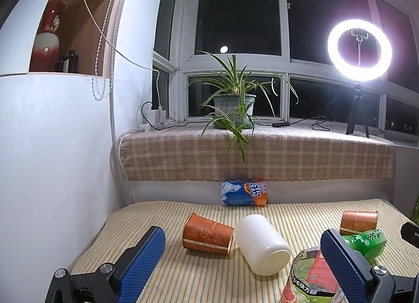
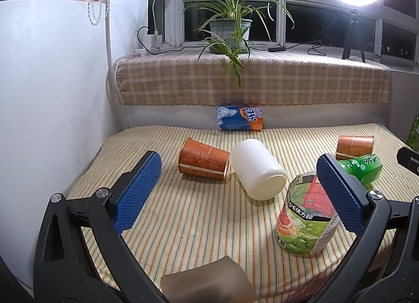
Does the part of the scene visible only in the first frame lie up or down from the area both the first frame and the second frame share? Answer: up
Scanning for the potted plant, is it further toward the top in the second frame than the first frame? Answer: yes
